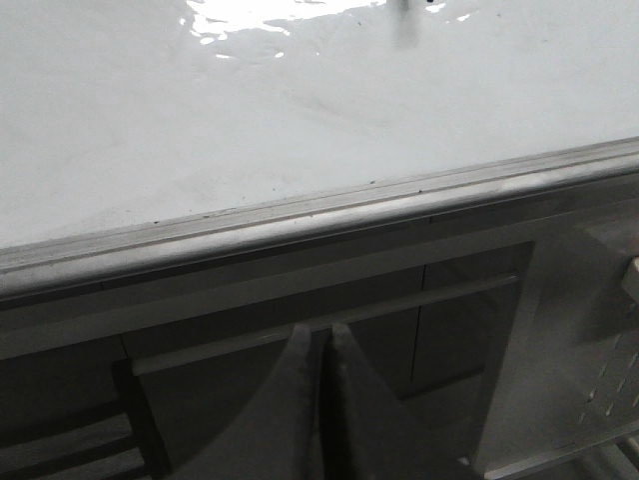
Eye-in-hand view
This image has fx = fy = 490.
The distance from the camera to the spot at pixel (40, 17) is 23.6 cm.
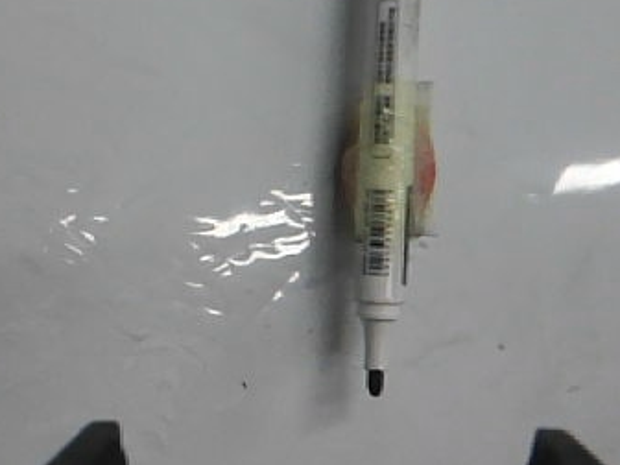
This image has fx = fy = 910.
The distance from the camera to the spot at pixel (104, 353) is 24.9 cm.
